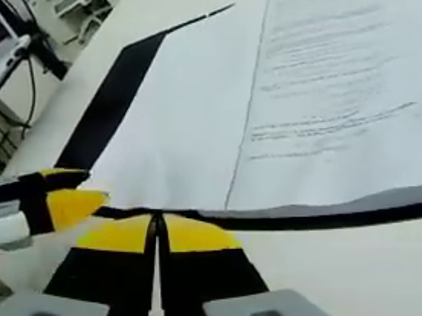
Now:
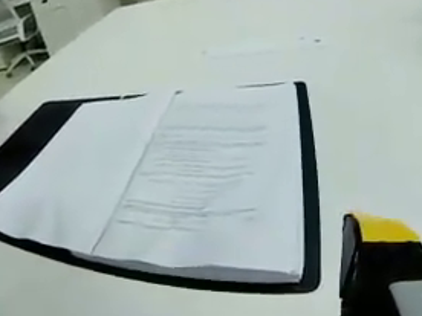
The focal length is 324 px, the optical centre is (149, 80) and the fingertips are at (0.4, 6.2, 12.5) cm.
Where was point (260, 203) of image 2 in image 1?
[418, 93]
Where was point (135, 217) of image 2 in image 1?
[269, 148]
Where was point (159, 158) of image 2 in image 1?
[276, 66]
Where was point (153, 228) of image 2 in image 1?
[296, 156]
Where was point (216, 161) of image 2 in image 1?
[345, 54]
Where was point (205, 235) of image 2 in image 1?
[366, 150]
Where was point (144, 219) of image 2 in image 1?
[281, 147]
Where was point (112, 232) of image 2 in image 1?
[245, 175]
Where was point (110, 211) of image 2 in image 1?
[237, 148]
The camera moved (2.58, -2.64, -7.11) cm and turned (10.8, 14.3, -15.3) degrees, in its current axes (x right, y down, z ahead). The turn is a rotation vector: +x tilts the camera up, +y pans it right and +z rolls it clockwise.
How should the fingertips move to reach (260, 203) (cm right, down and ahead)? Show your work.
In image 1: (418, 93)
Lens distortion: too large to triangulate
Depth ≈ 26.8 cm
Right of the camera ≈ 10.1 cm
Down from the camera ≈ 11.3 cm
From the fingertips = (right, down, depth) - fingertips = (10.1, 11.3, 26.8) - (0.4, 6.2, 12.5) = (9.7, 5.1, 14.3) cm
If I closed now, would that point be between the fingertips? no
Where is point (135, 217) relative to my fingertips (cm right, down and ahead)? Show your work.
In image 1: (269, 148)
Lens distortion: too large to triangulate
Depth ≈ 29.8 cm
Right of the camera ≈ -1.4 cm
Down from the camera ≈ 13.5 cm
From the fingertips = (right, down, depth) - fingertips = (-1.4, 13.5, 29.8) - (0.4, 6.2, 12.5) = (-1.8, 7.3, 17.3) cm
If I closed now, would that point be between the fingertips? no
